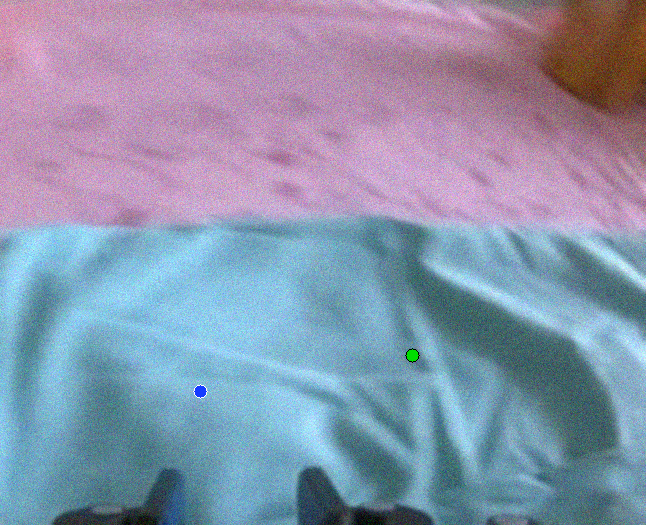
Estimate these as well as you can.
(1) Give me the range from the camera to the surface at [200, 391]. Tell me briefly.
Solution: 21.2 cm from the camera.
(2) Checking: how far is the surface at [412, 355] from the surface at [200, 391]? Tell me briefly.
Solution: Approximately 8.8 cm.
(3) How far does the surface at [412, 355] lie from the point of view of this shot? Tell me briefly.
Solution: Somewhere near 24.6 cm.
